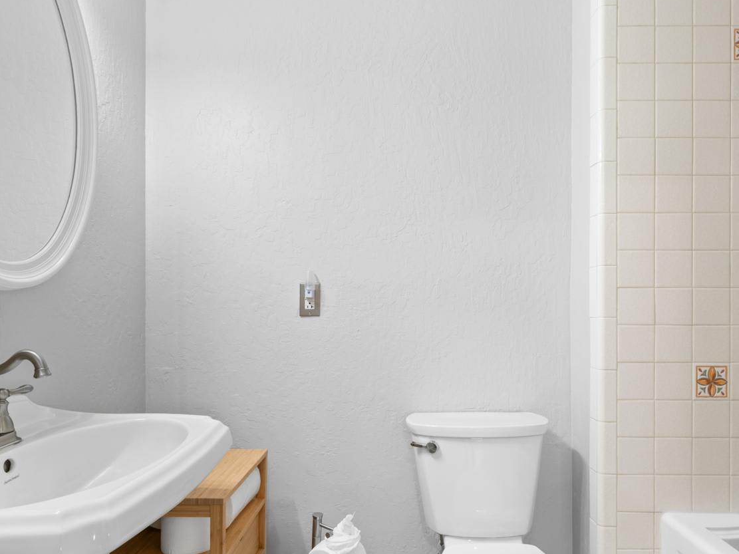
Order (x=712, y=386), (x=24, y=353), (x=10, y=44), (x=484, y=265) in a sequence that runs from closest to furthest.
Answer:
1. (x=24, y=353)
2. (x=10, y=44)
3. (x=712, y=386)
4. (x=484, y=265)

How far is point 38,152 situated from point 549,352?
143 cm

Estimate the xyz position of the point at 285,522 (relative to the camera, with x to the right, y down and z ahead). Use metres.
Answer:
(-0.26, 0.76, 1.76)

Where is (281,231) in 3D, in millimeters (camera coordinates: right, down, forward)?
(-269, -135, 1797)

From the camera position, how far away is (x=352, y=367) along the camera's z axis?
178cm

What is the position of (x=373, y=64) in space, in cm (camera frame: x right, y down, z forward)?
(1, -64, 181)

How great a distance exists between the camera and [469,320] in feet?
5.82

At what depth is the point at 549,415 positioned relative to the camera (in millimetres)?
1761

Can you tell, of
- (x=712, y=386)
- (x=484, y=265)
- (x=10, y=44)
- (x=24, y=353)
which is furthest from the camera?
(x=484, y=265)

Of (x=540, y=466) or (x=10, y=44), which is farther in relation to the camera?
(x=540, y=466)

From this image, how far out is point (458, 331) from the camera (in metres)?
1.77

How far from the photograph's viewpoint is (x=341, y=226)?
5.88ft

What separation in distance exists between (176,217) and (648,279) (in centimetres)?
137

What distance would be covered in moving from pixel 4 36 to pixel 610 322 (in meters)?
1.49

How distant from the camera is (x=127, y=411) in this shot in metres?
1.65

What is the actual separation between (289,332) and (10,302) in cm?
77

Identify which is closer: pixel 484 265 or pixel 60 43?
pixel 60 43

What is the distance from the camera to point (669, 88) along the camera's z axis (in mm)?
1549

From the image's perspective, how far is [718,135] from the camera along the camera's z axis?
1533mm

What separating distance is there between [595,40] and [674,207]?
0.50m

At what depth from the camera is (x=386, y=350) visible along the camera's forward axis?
1.78 m

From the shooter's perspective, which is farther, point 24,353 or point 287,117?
point 287,117

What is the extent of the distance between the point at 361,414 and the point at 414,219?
62 cm
